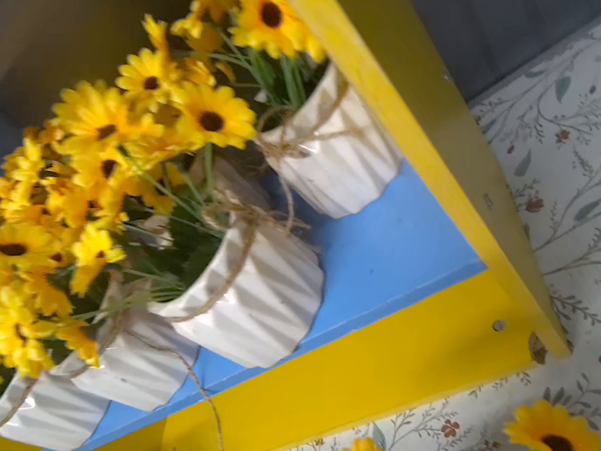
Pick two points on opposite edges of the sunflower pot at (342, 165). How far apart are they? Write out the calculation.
Physical span ≈ 7.8 cm
Edge pixels: (298, 111), (381, 193)
Apparent span = √((381 - 298)² + (193 - 111)²) = 117 px
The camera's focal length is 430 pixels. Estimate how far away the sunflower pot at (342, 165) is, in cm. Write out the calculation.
Distance = focal length × physical span / apparent span = 430 × 7.8 / 117 = 28.7 cm
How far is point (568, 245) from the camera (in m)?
0.361
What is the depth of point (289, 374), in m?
0.483
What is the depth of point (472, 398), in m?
0.352
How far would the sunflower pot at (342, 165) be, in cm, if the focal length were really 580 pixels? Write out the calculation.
Distance = focal length × physical span / apparent span = 580 × 7.8 / 117 = 38.7 cm
